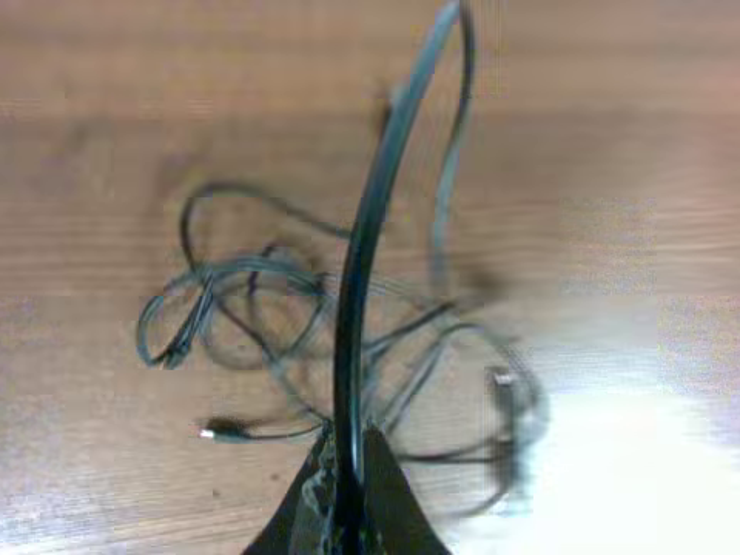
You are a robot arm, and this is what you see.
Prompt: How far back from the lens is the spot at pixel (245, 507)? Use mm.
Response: approximately 307 millimetres

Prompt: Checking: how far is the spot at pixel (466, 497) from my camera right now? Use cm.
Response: approximately 33.0 centimetres

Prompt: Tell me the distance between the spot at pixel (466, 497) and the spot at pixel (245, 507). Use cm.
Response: approximately 14.2 centimetres

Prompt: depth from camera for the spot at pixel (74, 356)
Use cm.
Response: approximately 28.3 centimetres

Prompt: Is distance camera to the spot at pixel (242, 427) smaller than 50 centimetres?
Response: yes

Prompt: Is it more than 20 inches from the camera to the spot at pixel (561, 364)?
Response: no

